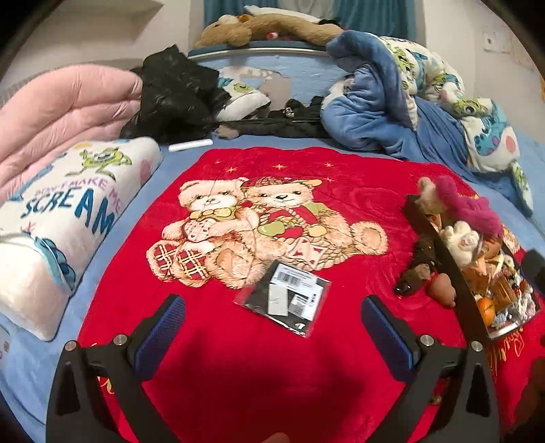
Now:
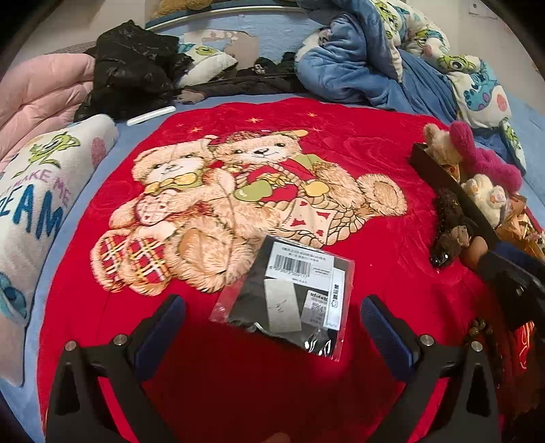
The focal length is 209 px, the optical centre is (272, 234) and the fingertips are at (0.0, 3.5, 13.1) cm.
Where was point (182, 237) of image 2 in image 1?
[219, 253]
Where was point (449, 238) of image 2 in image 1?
[412, 272]
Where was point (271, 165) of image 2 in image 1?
[287, 209]
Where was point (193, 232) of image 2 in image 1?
[227, 251]
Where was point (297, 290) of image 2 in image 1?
[289, 293]
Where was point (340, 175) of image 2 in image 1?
[338, 222]
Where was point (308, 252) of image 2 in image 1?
[300, 272]
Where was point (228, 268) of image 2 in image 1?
[248, 276]
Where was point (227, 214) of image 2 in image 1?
[251, 242]
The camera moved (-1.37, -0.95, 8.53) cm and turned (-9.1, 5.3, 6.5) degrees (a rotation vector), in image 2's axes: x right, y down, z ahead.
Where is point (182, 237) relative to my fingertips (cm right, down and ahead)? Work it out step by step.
Match in image 1: (219, 253)
Lens distortion: too large to triangulate
Depth by eye ≈ 16.4 cm
Right of the camera ≈ -7.6 cm
Down from the camera ≈ 0.2 cm
From the fingertips = (right, down, depth) - fingertips = (-7.6, 0.2, 16.4) - (0.0, 3.5, 13.1) = (-7.6, -3.3, 3.3) cm
Between the fingers? no
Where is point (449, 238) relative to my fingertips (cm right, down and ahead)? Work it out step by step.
Match in image 1: (412, 272)
Lens distortion: too large to triangulate
Depth by eye ≈ 14.3 cm
Right of the camera ≈ 16.4 cm
Down from the camera ≈ 0.4 cm
From the fingertips = (right, down, depth) - fingertips = (16.4, 0.4, 14.3) - (0.0, 3.5, 13.1) = (16.4, -3.1, 1.2) cm
Between the fingers? no
